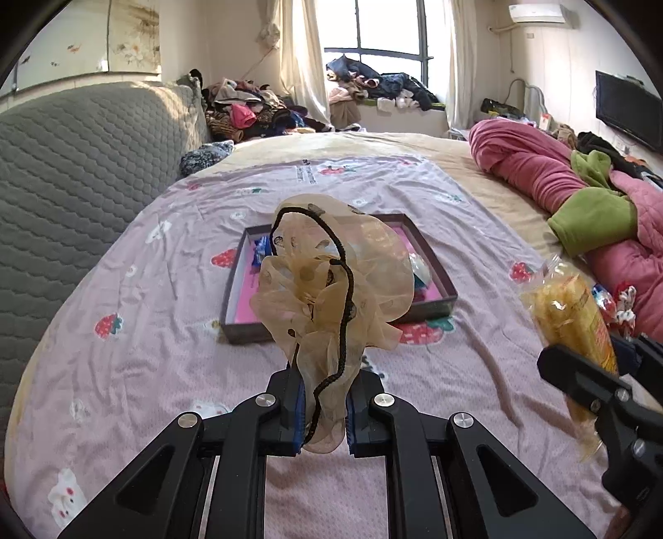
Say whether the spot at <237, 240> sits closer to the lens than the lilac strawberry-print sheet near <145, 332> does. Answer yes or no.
no
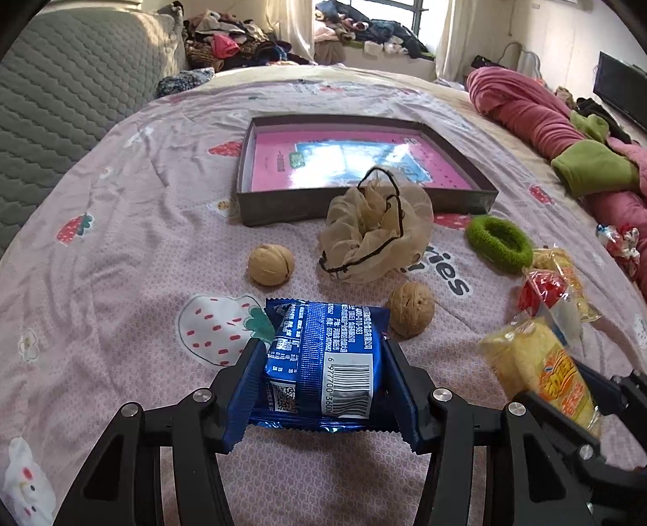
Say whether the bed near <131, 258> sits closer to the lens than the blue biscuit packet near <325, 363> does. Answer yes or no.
no
